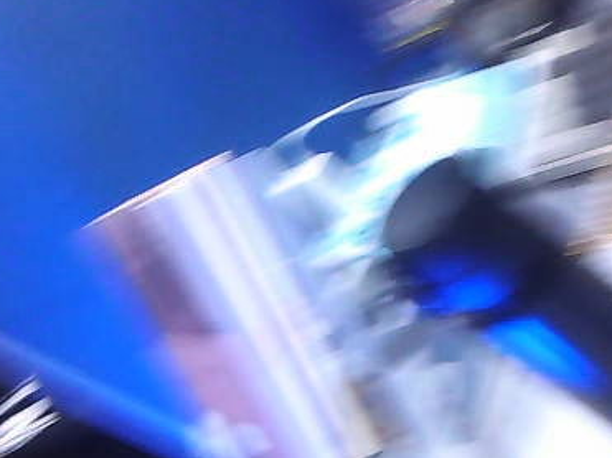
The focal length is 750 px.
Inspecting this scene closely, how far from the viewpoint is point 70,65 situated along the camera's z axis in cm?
75.0

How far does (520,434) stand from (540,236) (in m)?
0.215

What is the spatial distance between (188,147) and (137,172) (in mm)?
58

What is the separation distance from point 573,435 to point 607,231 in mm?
129

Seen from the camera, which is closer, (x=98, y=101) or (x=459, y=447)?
(x=459, y=447)

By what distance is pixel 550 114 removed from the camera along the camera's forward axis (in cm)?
57.3

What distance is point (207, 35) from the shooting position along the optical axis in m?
0.793

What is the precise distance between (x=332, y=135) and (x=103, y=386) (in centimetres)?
36.0

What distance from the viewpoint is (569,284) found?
0.310 meters

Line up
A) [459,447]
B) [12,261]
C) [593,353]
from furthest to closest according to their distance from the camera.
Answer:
[12,261], [459,447], [593,353]

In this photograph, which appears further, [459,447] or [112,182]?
[112,182]

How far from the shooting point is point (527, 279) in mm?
303

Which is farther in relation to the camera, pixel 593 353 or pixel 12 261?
pixel 12 261

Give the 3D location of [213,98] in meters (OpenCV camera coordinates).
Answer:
(-0.098, -0.139, 0.799)

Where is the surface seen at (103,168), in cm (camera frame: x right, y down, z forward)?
(-20.3, -6.1, 76.5)

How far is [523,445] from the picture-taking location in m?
0.468

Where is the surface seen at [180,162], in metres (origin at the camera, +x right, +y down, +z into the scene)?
(-0.130, -0.070, 0.789)

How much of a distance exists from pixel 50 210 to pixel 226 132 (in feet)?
0.632

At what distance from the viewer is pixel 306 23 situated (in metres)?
0.830

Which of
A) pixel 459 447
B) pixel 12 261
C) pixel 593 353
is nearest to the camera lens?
pixel 593 353

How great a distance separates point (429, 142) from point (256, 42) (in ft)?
0.806

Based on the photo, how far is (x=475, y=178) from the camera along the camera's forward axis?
30.5 cm

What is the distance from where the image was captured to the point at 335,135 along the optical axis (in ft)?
2.775
